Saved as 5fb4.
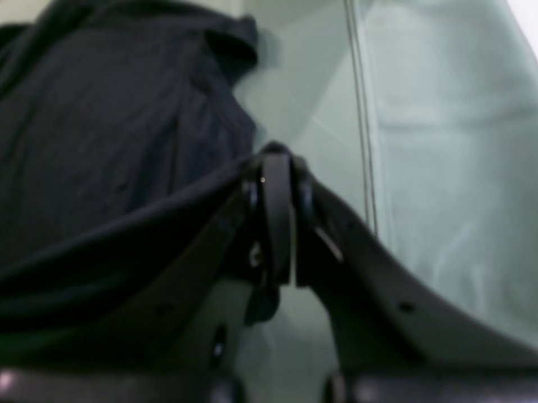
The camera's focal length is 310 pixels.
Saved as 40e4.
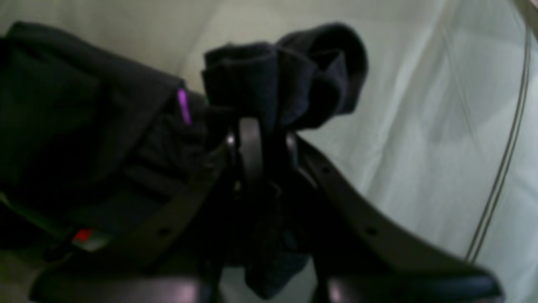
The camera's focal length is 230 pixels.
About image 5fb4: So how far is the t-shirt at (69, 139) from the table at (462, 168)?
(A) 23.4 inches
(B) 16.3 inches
B
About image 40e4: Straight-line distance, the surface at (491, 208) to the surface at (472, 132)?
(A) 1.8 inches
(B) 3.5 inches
B
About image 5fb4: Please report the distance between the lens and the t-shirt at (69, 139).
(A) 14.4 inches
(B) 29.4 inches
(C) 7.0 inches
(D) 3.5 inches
A
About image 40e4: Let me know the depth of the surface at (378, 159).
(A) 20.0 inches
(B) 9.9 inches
B
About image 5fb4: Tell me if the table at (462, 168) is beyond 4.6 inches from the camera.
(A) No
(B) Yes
B
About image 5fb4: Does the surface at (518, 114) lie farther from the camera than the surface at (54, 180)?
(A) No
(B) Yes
A
